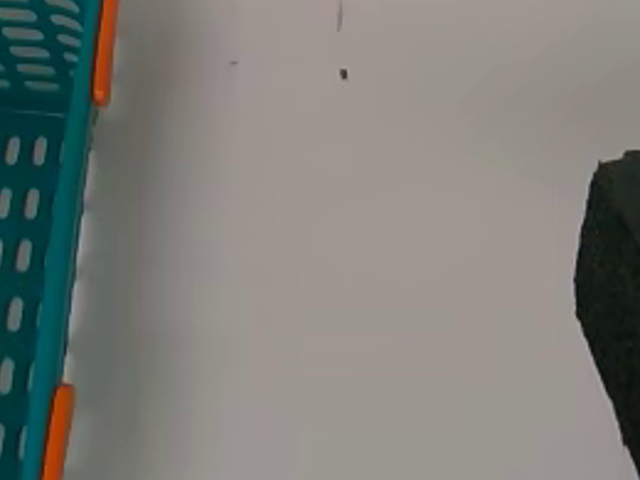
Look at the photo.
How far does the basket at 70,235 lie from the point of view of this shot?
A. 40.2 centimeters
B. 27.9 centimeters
A. 40.2 centimeters
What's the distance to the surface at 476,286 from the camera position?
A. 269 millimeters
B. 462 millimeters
B. 462 millimeters
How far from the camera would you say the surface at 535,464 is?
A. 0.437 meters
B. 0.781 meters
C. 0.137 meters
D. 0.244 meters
A. 0.437 meters
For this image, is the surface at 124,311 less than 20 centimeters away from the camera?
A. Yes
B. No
B. No
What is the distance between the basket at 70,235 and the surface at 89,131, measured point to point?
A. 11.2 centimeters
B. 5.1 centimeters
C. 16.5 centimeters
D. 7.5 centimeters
B. 5.1 centimeters
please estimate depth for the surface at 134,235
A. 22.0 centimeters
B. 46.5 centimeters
B. 46.5 centimeters
